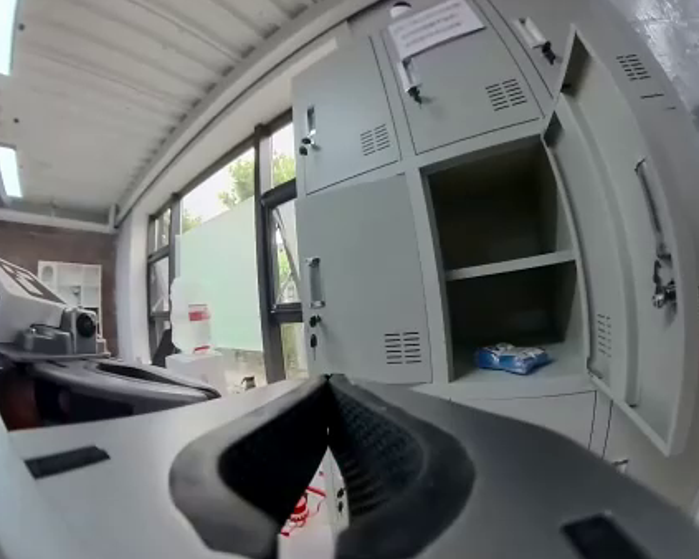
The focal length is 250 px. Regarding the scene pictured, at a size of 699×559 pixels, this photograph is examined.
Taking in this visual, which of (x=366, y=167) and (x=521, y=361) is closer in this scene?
(x=521, y=361)

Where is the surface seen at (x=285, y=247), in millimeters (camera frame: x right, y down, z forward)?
(-446, -219, 1676)

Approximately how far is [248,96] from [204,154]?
884mm

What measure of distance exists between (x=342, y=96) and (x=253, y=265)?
150.1 cm

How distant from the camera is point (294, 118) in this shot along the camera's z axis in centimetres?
63.2

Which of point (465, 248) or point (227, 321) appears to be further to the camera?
point (227, 321)

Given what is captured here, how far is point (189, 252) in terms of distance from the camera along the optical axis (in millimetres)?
2356

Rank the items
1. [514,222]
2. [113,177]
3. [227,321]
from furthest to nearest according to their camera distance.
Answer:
1. [113,177]
2. [227,321]
3. [514,222]

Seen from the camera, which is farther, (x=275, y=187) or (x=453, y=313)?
(x=275, y=187)

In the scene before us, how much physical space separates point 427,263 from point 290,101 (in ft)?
6.027

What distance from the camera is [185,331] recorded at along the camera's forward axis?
1.316 metres

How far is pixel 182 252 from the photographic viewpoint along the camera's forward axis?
2.438 metres

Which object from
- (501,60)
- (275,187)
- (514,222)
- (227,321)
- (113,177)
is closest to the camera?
(501,60)

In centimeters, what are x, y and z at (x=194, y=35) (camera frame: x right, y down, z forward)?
(-104.5, -163.4, 103.4)

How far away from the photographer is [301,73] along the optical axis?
0.624 metres

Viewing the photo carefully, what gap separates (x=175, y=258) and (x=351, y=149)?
2786mm

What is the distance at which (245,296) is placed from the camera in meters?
1.862

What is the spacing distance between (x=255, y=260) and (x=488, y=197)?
1.588 metres

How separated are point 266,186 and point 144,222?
8.642ft

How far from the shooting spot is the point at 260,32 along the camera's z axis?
117.4 centimetres

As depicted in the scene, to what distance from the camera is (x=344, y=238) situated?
0.511 metres

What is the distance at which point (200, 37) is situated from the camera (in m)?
1.069

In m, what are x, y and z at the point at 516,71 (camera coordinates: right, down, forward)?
(0.343, -0.399, 0.347)
